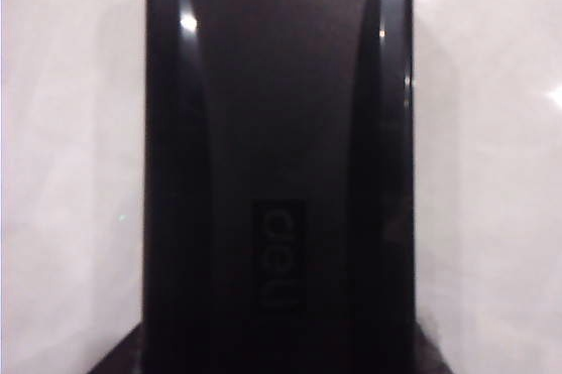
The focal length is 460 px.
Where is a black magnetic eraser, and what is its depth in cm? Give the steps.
Position in the image: (277, 110)
Edge pixels: (146, 155), (412, 155)
Apparent size = 412 - 146 = 266 px
True size: about 4.7 cm
Distance = focal length * true size / apparent size = 460 * 4.7 / 266 = 8.1 cm
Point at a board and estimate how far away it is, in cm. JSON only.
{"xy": [282, 130], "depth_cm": 8.1}
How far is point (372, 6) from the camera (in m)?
0.082
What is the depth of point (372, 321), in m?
0.079
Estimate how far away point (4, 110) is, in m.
0.129
